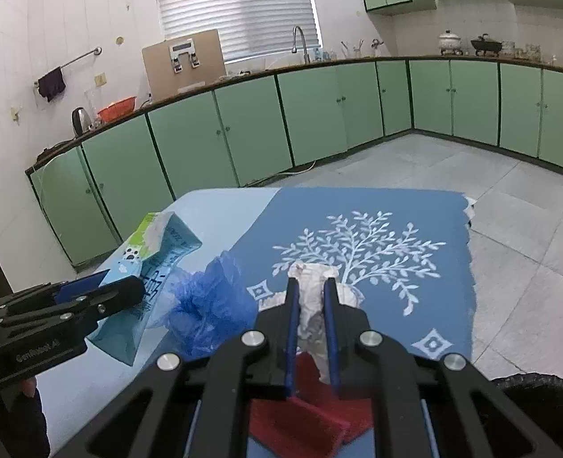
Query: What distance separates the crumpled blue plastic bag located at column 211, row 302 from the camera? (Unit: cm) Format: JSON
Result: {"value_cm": 22.0}
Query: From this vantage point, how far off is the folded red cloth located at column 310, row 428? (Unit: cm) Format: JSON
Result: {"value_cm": 14.5}
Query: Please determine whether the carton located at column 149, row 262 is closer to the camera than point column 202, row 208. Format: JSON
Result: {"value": true}
